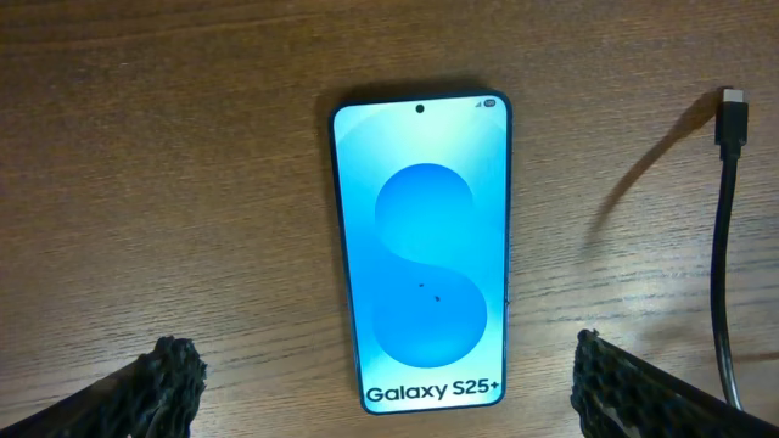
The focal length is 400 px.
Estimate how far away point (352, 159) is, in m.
0.17
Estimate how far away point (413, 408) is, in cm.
20.5
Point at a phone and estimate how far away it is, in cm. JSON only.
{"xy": [420, 147], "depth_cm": 16.5}
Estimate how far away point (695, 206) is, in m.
0.19
